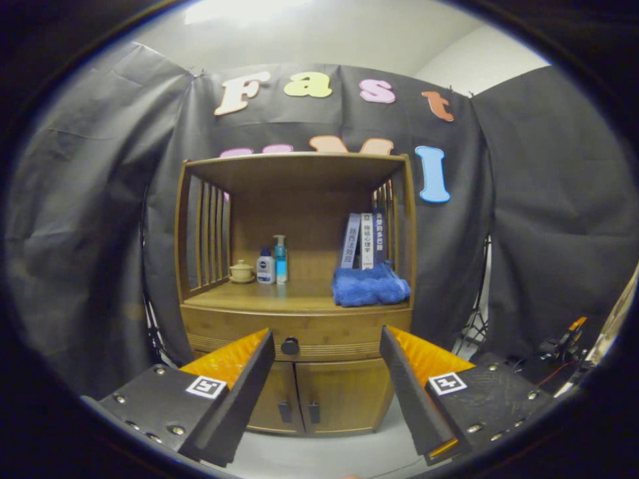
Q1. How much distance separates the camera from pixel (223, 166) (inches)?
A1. 19.9 inches

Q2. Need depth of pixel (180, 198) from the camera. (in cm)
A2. 44.6 centimetres

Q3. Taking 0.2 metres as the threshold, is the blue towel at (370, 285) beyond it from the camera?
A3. yes

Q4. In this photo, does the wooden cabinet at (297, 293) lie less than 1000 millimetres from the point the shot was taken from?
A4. yes

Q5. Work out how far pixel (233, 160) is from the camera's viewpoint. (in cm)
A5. 47.4 centimetres

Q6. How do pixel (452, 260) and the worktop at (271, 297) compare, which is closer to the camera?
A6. the worktop at (271, 297)

